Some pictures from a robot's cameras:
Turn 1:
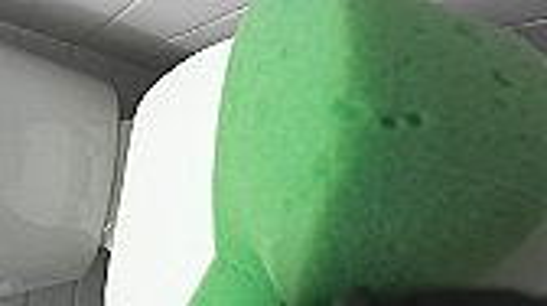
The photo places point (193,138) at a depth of twenty-six centimetres.
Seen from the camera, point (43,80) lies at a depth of thirty-nine centimetres.
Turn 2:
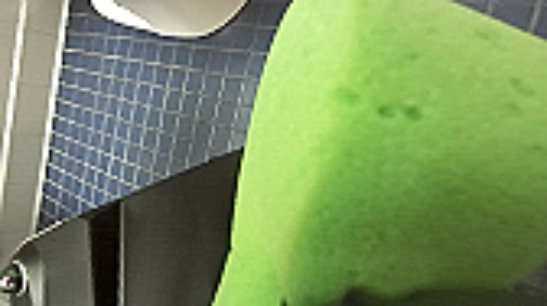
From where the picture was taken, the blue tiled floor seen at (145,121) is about seventy-one centimetres away.
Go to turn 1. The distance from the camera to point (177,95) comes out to twenty-seven centimetres.
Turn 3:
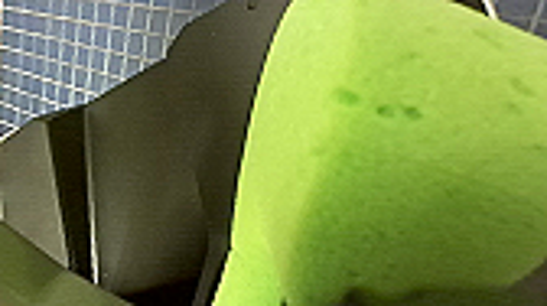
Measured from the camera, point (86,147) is thirty-six centimetres away.
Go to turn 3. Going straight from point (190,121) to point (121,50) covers forty-nine centimetres.
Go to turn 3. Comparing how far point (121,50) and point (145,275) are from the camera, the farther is point (121,50).
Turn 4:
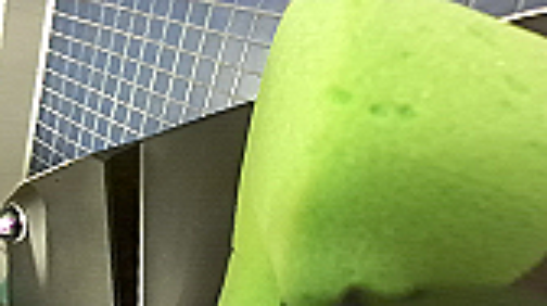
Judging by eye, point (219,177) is twenty-nine centimetres from the camera.
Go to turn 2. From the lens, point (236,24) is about fifty-eight centimetres away.
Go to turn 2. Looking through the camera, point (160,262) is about thirty-five centimetres away.
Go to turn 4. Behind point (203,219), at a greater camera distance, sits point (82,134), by forty-six centimetres.
